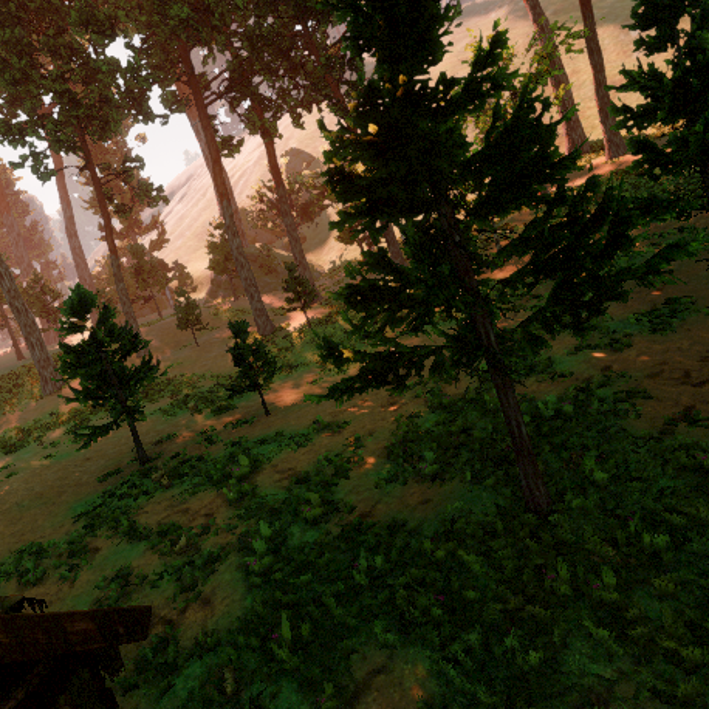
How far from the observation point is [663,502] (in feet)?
26.2

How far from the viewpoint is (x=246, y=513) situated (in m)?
11.4

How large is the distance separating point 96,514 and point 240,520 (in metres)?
5.45

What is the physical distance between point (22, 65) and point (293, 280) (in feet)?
55.4

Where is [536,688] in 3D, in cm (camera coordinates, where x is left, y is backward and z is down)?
(-204, -644, 379)

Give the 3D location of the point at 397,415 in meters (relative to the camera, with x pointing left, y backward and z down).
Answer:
(-1.05, -13.67, 1.55)

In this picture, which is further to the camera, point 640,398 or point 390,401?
point 390,401

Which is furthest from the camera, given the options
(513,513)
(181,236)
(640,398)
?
(181,236)

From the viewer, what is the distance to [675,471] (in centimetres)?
851

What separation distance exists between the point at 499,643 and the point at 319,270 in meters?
35.9

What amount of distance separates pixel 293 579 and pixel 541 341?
5782 mm

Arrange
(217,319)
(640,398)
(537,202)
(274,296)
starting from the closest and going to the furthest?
(537,202) → (640,398) → (217,319) → (274,296)

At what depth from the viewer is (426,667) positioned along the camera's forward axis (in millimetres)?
6942

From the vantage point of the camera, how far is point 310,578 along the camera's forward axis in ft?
29.3

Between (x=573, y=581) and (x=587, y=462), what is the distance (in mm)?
2096

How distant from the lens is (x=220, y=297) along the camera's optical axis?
38.5m

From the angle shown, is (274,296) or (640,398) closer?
(640,398)

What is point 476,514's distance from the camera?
9046 millimetres

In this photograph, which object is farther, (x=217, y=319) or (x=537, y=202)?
(x=217, y=319)

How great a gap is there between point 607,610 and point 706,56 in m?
12.6

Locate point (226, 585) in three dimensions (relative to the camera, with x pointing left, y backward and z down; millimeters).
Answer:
(2426, -9507, 4220)

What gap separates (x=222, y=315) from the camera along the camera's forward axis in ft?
109

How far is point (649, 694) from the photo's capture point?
6008 mm
